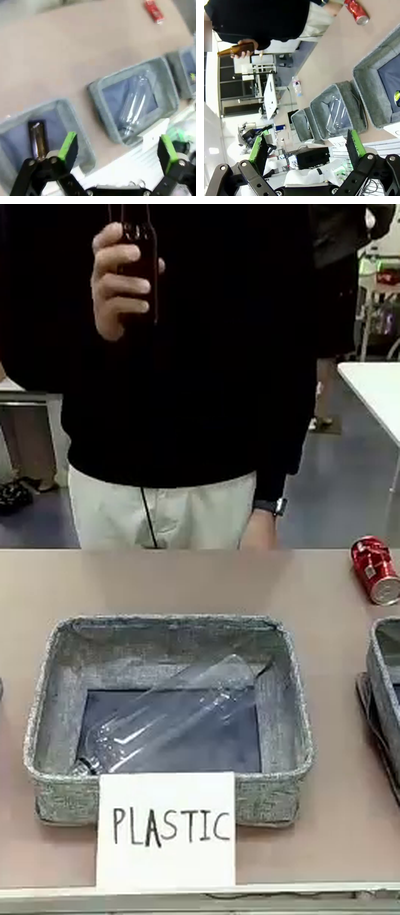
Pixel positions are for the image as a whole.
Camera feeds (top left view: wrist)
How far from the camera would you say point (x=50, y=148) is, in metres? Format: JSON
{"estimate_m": 0.420}
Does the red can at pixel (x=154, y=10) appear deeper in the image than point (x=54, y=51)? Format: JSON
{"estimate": true}
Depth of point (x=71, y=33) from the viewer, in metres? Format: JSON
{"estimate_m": 0.485}
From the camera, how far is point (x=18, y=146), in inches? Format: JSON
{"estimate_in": 15.3}
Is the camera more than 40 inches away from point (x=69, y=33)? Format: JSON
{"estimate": false}
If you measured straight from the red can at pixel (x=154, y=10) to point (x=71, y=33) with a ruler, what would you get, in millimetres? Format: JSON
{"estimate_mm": 420}
